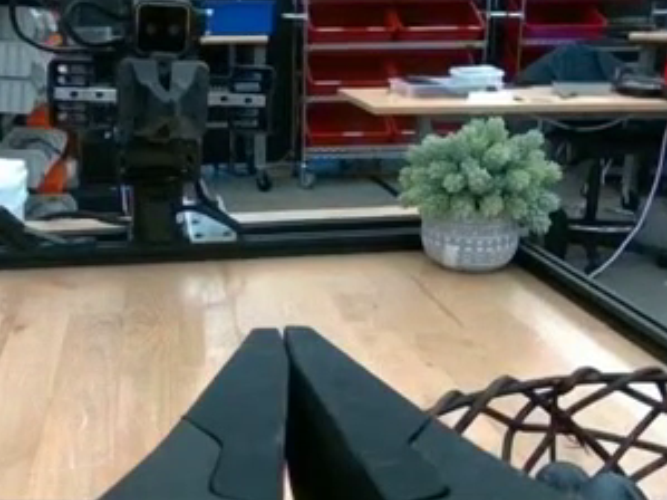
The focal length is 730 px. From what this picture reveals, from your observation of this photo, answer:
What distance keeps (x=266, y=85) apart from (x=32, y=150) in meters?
2.357

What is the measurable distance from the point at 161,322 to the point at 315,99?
386.5cm

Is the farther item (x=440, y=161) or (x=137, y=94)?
(x=440, y=161)

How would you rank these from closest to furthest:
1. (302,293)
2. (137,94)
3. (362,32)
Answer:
(137,94)
(302,293)
(362,32)

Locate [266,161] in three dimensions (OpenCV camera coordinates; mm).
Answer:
(-430, -550, 4499)

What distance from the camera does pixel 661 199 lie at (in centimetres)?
360.6

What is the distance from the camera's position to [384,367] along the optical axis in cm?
54.2

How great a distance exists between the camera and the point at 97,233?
760mm

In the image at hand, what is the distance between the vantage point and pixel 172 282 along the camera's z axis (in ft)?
2.262

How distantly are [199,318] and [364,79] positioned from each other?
12.964ft

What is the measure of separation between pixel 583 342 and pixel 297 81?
12.910ft

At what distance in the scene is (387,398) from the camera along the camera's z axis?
3.20 inches

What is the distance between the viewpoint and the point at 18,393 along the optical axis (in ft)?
1.543

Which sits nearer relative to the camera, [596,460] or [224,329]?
[596,460]

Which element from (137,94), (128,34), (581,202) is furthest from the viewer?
(581,202)

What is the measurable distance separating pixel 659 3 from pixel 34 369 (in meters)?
4.733

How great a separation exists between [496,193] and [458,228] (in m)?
0.048

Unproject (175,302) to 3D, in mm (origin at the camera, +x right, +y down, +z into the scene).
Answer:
(-144, 48, 641)

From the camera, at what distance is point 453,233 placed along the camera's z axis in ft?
2.348

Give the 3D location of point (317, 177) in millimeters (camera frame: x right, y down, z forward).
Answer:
(-115, -458, 4598)

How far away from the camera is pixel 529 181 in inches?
27.43

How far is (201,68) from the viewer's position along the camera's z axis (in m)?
0.554

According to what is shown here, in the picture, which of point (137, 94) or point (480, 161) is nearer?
point (137, 94)
